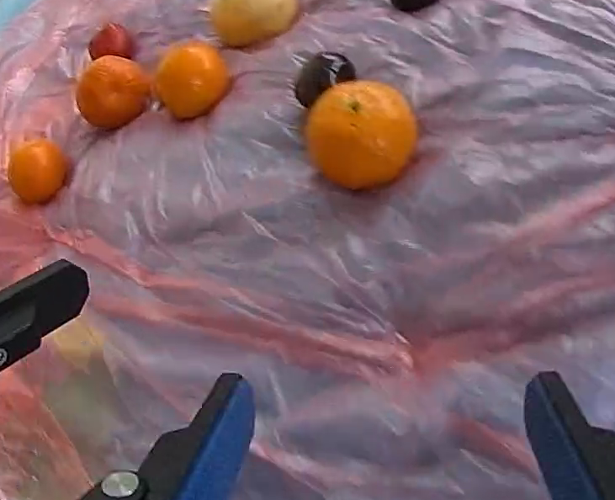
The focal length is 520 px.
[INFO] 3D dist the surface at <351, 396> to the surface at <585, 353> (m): 0.078
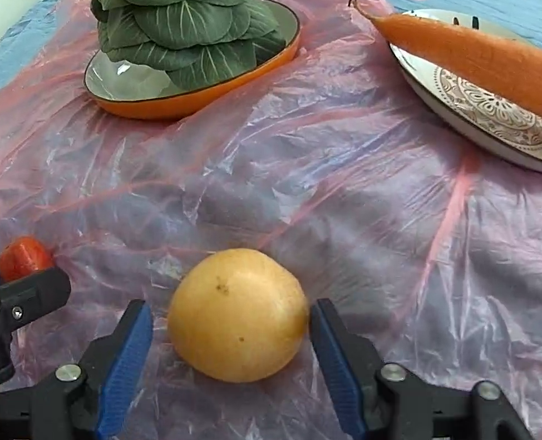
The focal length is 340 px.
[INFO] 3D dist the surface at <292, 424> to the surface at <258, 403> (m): 0.016
